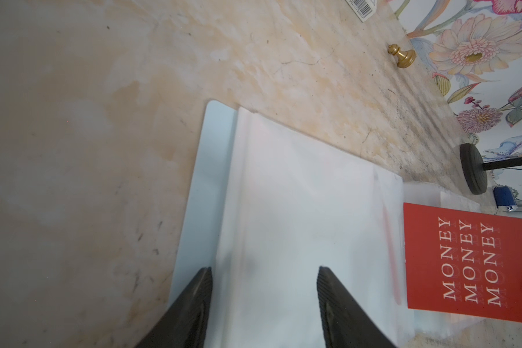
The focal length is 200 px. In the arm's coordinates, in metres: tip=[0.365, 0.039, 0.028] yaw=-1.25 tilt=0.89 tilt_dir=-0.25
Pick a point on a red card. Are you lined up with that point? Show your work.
Red card: pixel (475, 256)
Where the gripper would land if it went straight down: (248, 272)
Offset right in the image ≈ 0.234 m
Offset up in the image ≈ -0.006 m, after correcting for the viewing angle (in raw pixels, the point is above the landing spot)
Image right, in the arm's axes = (cos(yaw), sin(yaw)) = (cos(-1.25), sin(-1.25)) = (0.315, -0.949)
Image up, in the arm's axes = (-sin(yaw), cos(yaw)) = (0.949, 0.315)
Move = offset right · image right + offset up · image up = 0.234 · (0.315, -0.949) + (-0.006) · (0.949, 0.315) = (0.068, -0.224) m
New position = tip + move = (0.365, 0.039) + (0.068, -0.224) = (0.433, -0.185) m
Distance to move = √(0.068² + (-0.224)²) = 0.234 m
Lined up (within 0.02 m)? 0.234 ≥ 0.02, so no
